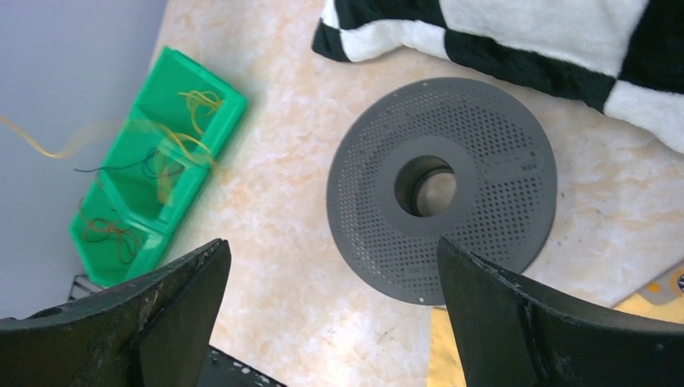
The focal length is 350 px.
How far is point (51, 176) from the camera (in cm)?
65.5
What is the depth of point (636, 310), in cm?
26.2
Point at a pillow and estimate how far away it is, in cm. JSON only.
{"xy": [592, 52], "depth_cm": 23.6}
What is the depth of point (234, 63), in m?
0.582
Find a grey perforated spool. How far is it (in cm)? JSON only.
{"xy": [449, 121], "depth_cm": 30.1}
